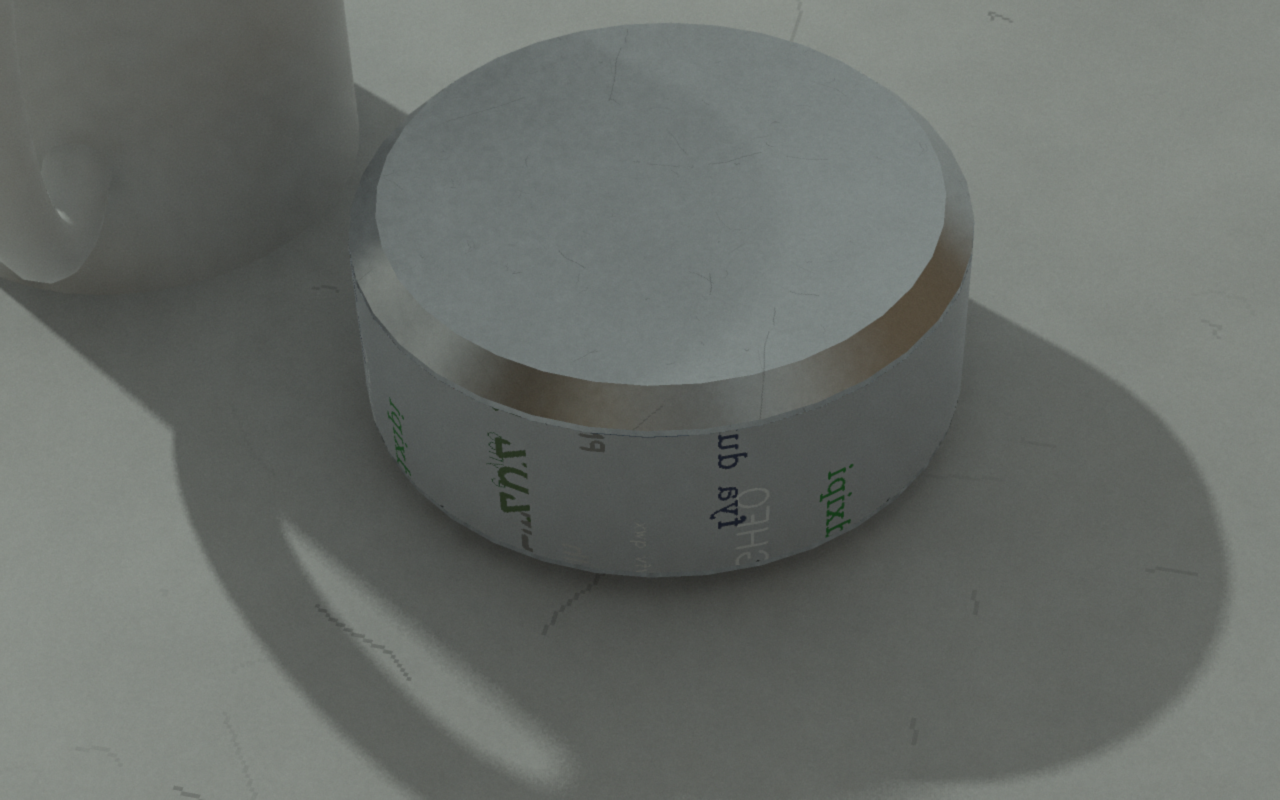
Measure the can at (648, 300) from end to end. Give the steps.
Real size ≈ 8.1 cm
Endpoints: (355, 300), (967, 300)
Size in pixels = 967 - 355 = 612 px
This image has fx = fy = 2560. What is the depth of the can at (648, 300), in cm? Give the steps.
Distance from the camera = focal length × real size / size in pixels = 2560 × 8.1 / 612 = 33.9 cm
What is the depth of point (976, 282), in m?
0.383
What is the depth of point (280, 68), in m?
0.374
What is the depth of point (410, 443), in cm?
34.3
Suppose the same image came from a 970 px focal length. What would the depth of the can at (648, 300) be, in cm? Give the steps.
Distance from the camera = focal length × real size / size in pixels = 970 × 8.1 / 612 = 12.8 cm
